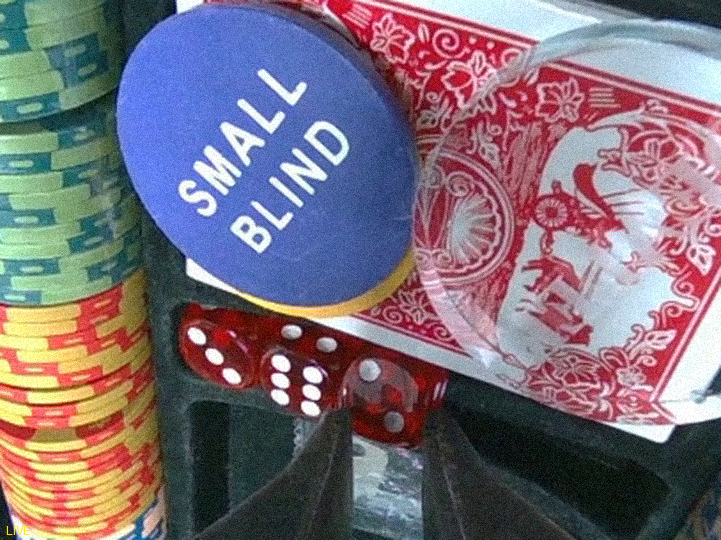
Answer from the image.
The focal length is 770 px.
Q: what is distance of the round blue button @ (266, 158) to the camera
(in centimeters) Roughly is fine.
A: 11 centimeters
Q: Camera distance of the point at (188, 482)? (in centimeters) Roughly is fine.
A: 19 centimeters
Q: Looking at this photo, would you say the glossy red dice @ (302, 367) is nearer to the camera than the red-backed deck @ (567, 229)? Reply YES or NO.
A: NO
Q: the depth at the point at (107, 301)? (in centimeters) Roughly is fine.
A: 14 centimeters
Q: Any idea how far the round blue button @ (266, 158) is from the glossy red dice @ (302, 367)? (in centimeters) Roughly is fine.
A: 5 centimeters
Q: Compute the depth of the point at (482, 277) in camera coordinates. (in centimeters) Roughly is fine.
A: 11 centimeters
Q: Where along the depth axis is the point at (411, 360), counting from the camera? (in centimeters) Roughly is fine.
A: 14 centimeters
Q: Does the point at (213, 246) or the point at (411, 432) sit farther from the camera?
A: the point at (411, 432)
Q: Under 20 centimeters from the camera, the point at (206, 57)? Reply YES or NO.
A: YES
